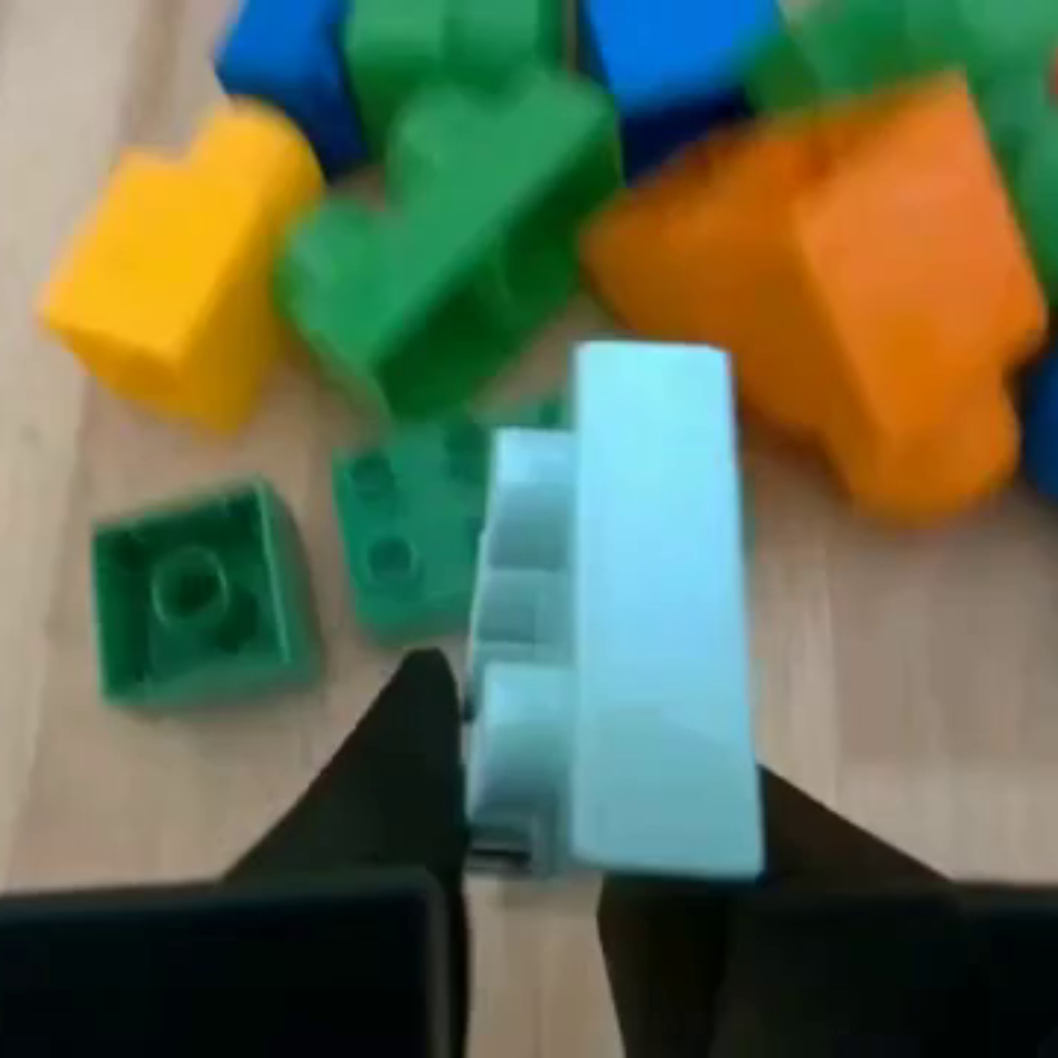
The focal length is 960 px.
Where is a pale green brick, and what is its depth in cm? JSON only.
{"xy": [636, 618], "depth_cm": 6.4}
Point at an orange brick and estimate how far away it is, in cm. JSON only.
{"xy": [847, 280], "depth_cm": 12.7}
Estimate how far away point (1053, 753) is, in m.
0.15
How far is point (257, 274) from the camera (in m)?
0.18
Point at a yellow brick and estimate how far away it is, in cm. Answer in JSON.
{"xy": [180, 260], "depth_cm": 17.1}
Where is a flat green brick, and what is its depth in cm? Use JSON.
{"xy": [192, 595], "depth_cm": 16.1}
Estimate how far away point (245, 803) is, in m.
0.17
